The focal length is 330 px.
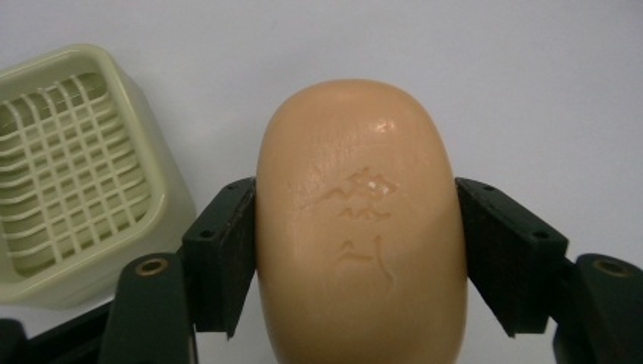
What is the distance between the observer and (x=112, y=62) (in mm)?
176

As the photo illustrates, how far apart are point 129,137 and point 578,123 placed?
0.839 ft

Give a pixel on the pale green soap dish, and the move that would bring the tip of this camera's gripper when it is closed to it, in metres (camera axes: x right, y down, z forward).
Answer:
[72, 170], offset (-0.138, -0.013, 0.055)

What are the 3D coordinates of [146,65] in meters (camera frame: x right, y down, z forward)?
(-0.114, -0.075, 0.212)

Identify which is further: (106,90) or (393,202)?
(106,90)

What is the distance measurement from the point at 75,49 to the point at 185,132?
0.070 meters

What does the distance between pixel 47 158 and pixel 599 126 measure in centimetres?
31.5

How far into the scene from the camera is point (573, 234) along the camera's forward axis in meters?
0.175

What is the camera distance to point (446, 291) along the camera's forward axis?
0.078 meters

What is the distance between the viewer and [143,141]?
15.8 cm

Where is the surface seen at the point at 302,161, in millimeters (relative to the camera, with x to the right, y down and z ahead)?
(-5, -5, 82)

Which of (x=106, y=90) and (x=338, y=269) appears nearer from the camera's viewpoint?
(x=338, y=269)

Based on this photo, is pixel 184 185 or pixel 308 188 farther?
pixel 184 185

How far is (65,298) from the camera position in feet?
0.484

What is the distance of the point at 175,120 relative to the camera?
0.197 metres

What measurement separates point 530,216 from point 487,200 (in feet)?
0.034

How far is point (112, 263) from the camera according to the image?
14.5 centimetres

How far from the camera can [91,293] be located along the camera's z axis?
15.5 centimetres
